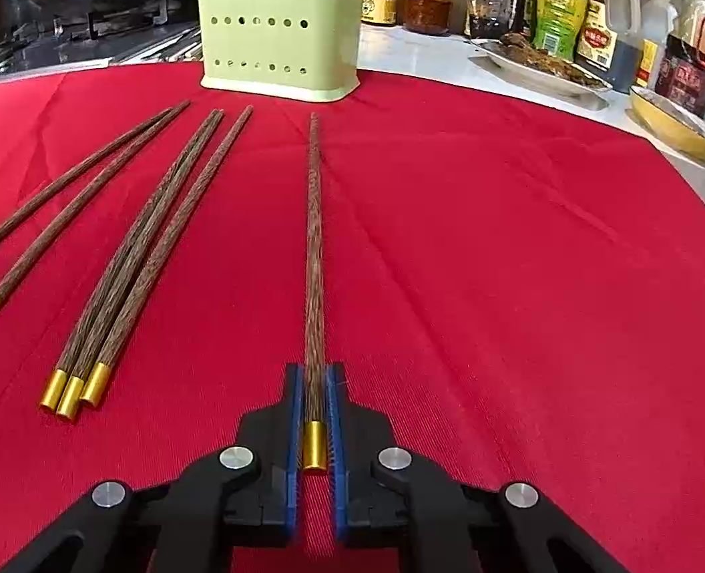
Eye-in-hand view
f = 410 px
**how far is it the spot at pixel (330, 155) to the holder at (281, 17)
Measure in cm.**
13.9 cm.

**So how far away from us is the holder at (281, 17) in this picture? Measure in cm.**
27.2 cm.

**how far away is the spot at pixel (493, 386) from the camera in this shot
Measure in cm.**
14.2 cm.

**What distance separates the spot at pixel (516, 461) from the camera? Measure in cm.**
12.1 cm.

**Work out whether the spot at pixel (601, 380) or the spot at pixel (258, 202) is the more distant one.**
The spot at pixel (258, 202).

